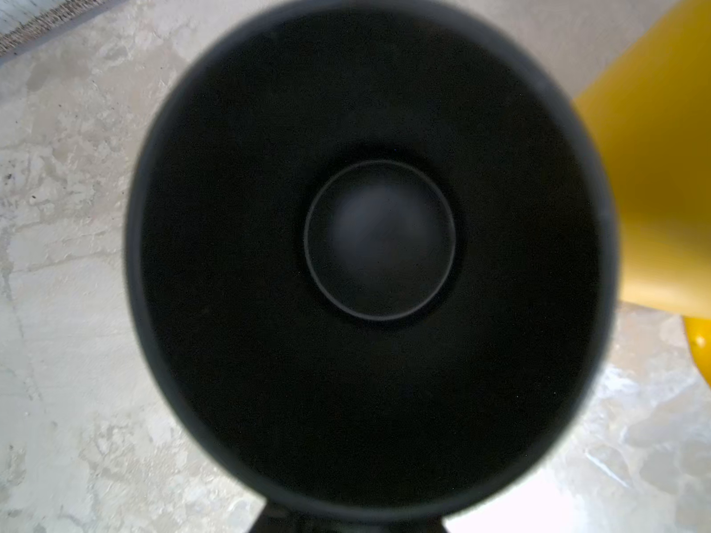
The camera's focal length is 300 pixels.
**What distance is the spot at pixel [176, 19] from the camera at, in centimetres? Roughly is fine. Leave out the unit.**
16

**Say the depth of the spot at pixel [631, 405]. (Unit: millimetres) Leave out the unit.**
130

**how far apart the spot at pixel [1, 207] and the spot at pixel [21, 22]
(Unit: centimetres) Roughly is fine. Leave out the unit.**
11

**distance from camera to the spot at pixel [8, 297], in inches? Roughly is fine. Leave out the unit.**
7

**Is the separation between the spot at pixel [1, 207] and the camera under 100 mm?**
No

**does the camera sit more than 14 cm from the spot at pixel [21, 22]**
Yes

